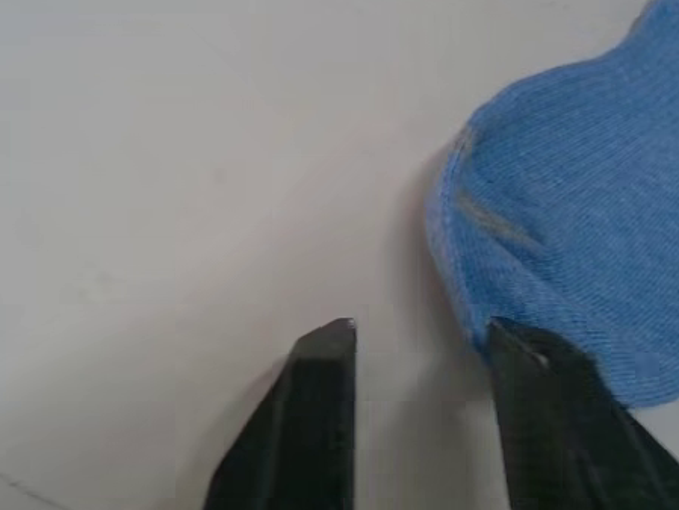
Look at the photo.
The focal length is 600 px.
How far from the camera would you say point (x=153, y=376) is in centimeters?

The distance from the camera to point (x=153, y=376) is 9.5 centimetres.

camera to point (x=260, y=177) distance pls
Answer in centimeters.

Along the camera's viewing axis, point (x=260, y=177) is 11.9 centimetres out.

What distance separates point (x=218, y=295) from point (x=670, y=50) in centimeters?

From point (x=218, y=295) to point (x=670, y=50) it is 16.2 centimetres.

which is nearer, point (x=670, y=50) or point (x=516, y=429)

Of point (x=670, y=50) and point (x=516, y=429), the camera is closer to point (x=516, y=429).

